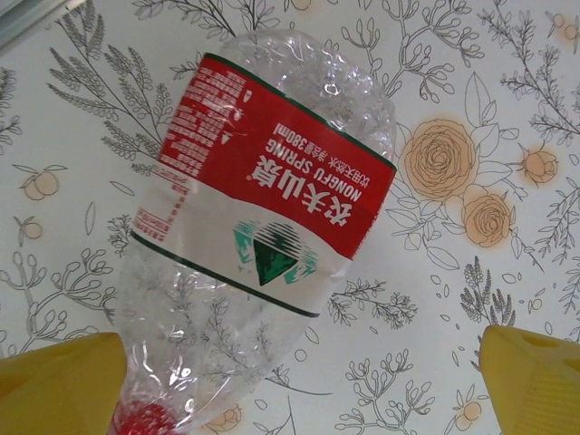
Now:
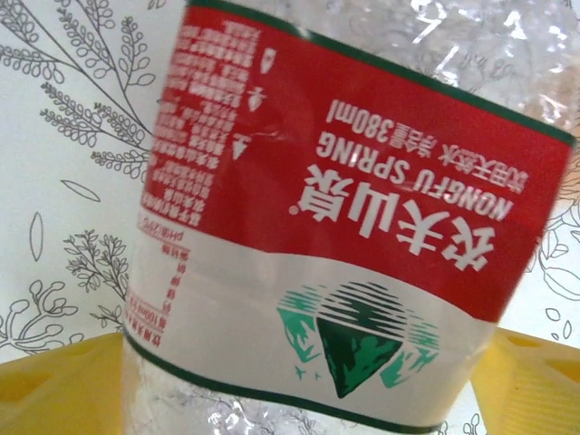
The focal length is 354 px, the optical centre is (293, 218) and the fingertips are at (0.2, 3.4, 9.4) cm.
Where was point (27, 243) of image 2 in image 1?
[83, 222]
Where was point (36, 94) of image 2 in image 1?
[100, 127]
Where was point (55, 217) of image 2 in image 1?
[104, 205]
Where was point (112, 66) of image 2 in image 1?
[149, 112]
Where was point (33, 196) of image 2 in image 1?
[91, 191]
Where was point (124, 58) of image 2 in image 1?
[157, 107]
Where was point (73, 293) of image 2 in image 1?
[111, 257]
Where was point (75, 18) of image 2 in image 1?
[129, 83]
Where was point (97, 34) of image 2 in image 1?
[141, 93]
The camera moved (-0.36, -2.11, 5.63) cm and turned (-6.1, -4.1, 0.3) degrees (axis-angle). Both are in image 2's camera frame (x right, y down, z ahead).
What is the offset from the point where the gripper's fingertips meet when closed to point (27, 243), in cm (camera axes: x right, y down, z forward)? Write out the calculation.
Match in image 1: (83, 222)
Lens distortion: small
With the camera's turn undone = (83, 222) rotated by (6.1, 4.1, -0.3) degrees = (115, 186)
Disparity in x = 115 − 27 = 88 px
Pixels from centre = 115 − 293 = -178 px
Depth = (focal length × move right − pixels from centre × move ahead) ÷ disparity = (354 × (-0.36) − (-178) × 5.63) ÷ 88 = (-127.44 − (-1002.14)) ÷ 88 = 874.7 ÷ 88 = 9.9 cm
Right of the camera = (x − centre x) × depth ÷ focal length = (27 − 293) × 9.9 ÷ 354 = -7.4 cm
Down from the camera = (y − centre y) × depth ÷ focal length = (243 − 218) × 9.9 ÷ 354 = 0.7 cm
Offset = (right, down, depth) − fingertips = (-7.4, 0.7, 9.9) − (0.2, 3.4, 9.4) = (-7.6, -2.7, 0.5) cm
If I closed now, would that point be between the fingertips? no
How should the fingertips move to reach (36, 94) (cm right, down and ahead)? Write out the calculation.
Match in image 1: (100, 127)
Lens distortion: small
With the camera's turn undone = (100, 127) rotated by (6.1, 4.1, -0.3) degrees = (125, 91)
Disparity in x = 125 − 36 = 89 px
Pixels from centre = 125 − 293 = -168 px
Depth = (focal length × move right − pixels from centre × move ahead) ÷ disparity = (354 × (-0.36) − (-168) × 5.63) ÷ 89 = (-127.44 − (-945.84)) ÷ 89 = 818.4 ÷ 89 = 9.2 cm
Right of the camera = (x − centre x) × depth ÷ focal length = (36 − 293) × 9.2 ÷ 354 = -6.7 cm
Down from the camera = (y − centre y) × depth ÷ focal length = (94 − 218) × 9.2 ÷ 354 = -3.2 cm
Offset = (right, down, depth) − fingertips = (-6.7, -3.2, 9.2) − (0.2, 3.4, 9.4) = (-6.9, -6.6, -0.2) cm
If I closed now, would that point be between the fingertips? no
